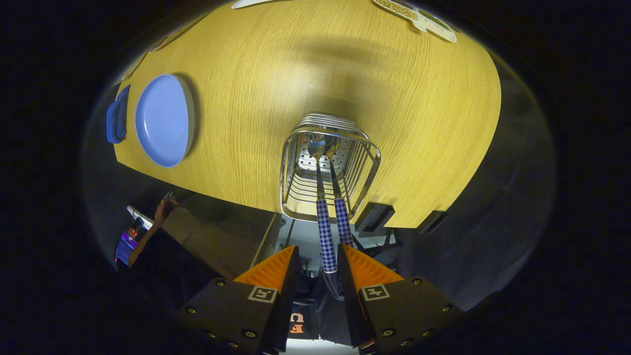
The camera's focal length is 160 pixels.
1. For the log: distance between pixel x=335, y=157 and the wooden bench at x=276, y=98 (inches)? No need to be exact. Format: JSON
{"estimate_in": 5}
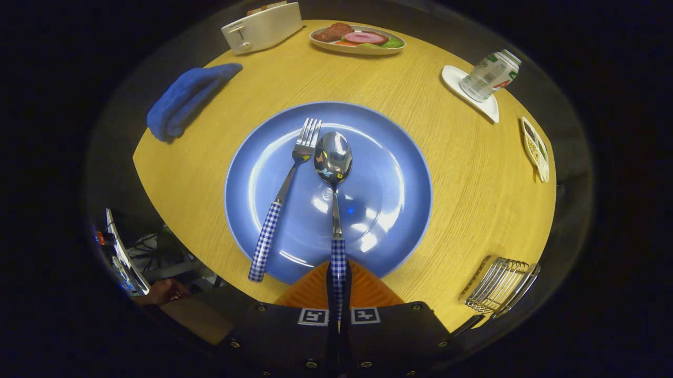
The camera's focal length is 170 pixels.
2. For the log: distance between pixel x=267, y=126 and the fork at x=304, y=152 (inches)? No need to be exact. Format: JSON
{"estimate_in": 2}
